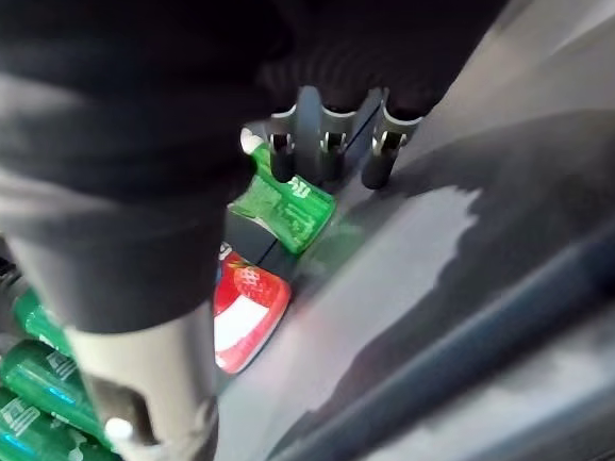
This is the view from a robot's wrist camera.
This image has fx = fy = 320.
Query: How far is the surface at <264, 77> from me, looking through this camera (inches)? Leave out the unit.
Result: 2.4
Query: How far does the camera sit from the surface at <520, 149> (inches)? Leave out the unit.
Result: 3.8
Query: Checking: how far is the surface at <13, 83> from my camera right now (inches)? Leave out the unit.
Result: 1.5
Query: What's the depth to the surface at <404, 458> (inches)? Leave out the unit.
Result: 3.1
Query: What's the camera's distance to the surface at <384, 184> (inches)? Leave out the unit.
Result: 7.2
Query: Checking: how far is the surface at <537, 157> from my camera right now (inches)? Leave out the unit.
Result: 3.4
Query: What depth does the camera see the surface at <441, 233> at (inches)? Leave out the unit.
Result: 4.0
